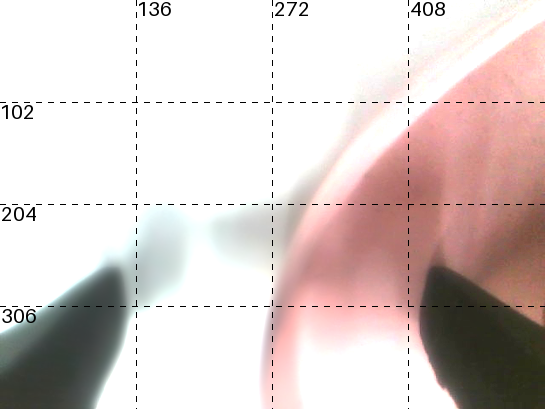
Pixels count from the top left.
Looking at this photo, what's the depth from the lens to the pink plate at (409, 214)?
roughly 11.4 cm
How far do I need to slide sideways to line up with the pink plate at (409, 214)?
right by 3.6 cm
